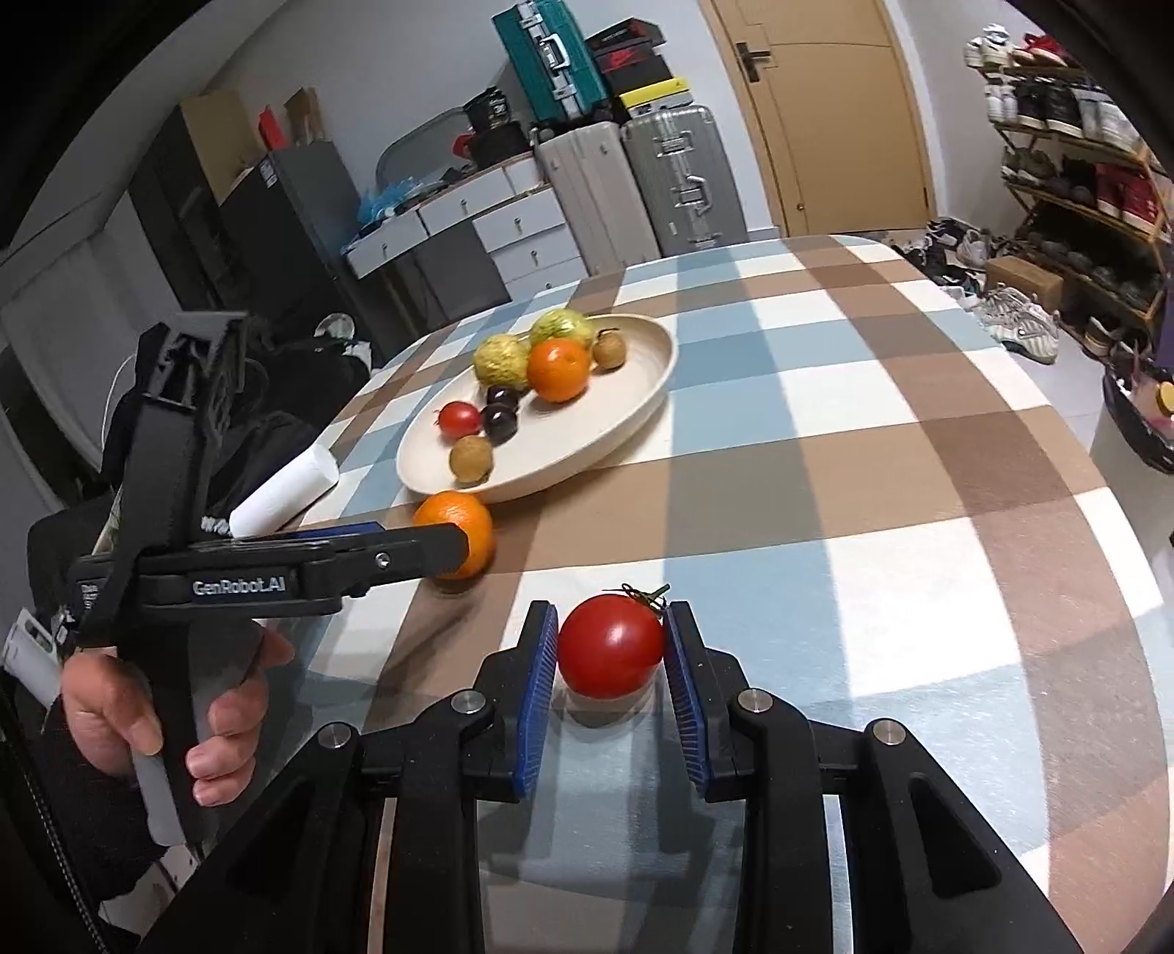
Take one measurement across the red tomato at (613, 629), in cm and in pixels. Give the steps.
True size ~ 3.0 cm
Edge pixels: (613, 590), (613, 701)
Size in pixels = 701 - 590 = 111 px
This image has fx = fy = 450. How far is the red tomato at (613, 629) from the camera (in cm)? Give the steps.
Distance = focal length * true size / size in pixels = 450 * 3.0 / 111 = 12.2 cm
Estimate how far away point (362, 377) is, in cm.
85.5
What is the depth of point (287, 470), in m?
0.343
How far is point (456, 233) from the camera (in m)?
1.864
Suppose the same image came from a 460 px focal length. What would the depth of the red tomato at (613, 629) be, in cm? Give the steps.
Distance = focal length * true size / size in pixels = 460 * 3.0 / 111 = 12.4 cm
